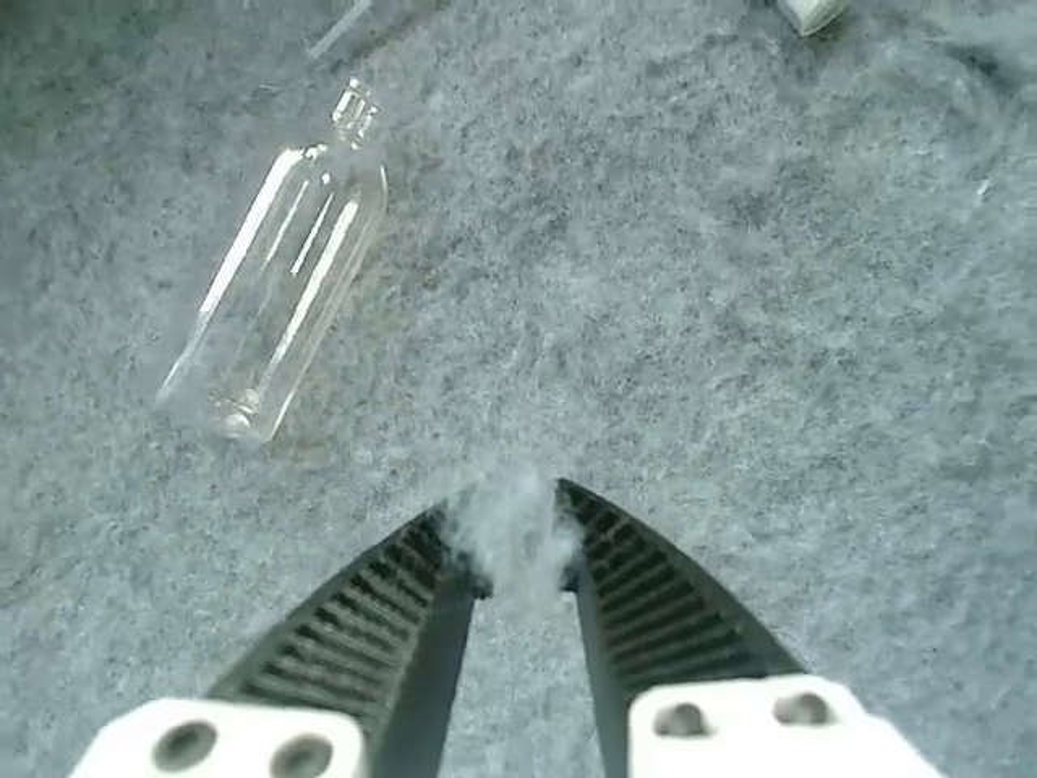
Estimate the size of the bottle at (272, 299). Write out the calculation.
Real size ≈ 12.3 cm
Opposite edges: (208, 426), (372, 103)
Apparent size = √((372 - 208)² + (426 - 103)²) = 362 px
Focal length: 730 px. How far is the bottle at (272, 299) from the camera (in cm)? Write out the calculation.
Distance from the camera = focal length · real size / apparent size = 730 · 12.3 / 362 = 24.8 cm
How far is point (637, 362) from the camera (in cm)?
22.0
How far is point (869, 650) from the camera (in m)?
0.20
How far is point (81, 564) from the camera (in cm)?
25.9
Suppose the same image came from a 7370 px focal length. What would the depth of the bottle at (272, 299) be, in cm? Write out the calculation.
Distance from the camera = focal length · real size / apparent size = 7370 · 12.3 / 362 = 250.4 cm
